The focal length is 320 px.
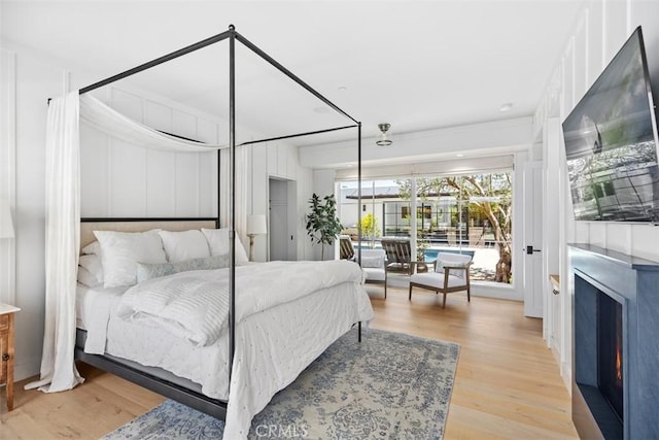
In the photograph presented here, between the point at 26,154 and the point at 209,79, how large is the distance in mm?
1639

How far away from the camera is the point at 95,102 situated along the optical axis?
252cm

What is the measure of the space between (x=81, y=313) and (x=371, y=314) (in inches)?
99.6

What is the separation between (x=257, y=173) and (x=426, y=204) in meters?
3.05

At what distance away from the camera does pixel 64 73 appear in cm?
284

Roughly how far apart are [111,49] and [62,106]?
1.98ft

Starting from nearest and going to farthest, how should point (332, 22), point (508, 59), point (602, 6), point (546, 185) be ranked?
point (602, 6) < point (332, 22) < point (508, 59) < point (546, 185)

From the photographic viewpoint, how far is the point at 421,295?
17.4 ft

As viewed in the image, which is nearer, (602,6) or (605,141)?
(605,141)

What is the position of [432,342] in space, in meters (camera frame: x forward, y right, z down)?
(3.33, 1.07, 1.27)

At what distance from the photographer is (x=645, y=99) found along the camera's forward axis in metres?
1.17

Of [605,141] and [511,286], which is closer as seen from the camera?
[605,141]

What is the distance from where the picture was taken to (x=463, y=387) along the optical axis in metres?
2.50

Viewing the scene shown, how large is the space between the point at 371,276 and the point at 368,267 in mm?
267

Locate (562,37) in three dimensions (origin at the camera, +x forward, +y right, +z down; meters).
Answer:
(2.46, 1.78, -1.39)

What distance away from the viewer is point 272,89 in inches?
137

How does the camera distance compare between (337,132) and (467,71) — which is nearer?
(467,71)

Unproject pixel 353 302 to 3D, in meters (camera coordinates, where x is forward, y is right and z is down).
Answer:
(3.21, 0.24, 0.82)

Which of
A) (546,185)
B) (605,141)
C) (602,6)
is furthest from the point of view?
(546,185)

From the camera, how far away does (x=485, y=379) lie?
2625 millimetres

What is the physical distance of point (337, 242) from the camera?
21.4ft

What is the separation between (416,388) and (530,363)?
1242 mm

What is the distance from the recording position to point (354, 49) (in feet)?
8.68
